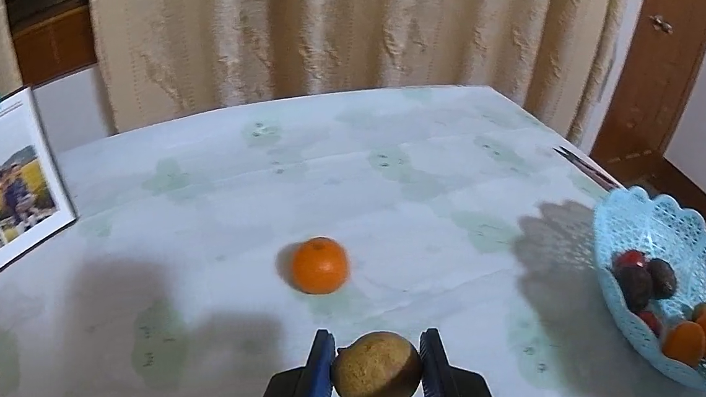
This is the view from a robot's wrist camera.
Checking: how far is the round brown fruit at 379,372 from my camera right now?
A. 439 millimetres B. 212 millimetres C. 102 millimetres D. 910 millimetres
C.
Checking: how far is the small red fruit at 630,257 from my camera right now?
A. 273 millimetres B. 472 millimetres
A.
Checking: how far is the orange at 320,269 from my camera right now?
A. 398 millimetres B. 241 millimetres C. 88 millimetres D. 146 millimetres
B.
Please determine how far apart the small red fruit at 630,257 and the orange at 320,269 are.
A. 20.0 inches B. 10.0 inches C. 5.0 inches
B.
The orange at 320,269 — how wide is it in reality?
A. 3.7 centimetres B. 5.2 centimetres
A.
